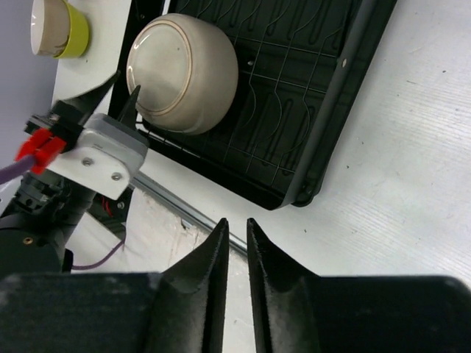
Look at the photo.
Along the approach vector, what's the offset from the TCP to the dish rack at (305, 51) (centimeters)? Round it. 24 centimeters
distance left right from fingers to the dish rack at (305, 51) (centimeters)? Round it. Right 7 centimeters
